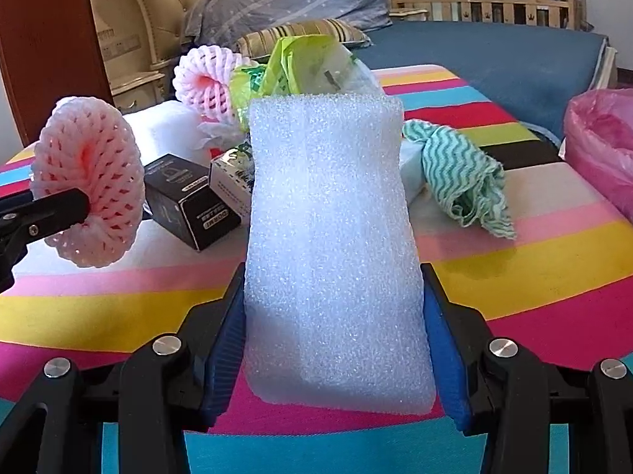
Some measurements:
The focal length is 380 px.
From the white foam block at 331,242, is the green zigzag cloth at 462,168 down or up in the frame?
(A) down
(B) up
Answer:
(B) up
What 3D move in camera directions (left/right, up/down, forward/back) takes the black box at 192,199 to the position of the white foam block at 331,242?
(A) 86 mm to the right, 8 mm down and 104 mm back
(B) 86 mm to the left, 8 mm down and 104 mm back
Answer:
(A) 86 mm to the right, 8 mm down and 104 mm back
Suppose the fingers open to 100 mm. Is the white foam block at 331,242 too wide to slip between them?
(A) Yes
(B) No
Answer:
(B) No
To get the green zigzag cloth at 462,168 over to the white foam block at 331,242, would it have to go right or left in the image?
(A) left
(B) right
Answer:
(A) left
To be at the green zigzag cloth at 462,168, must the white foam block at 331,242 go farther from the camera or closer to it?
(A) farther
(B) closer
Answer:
(A) farther
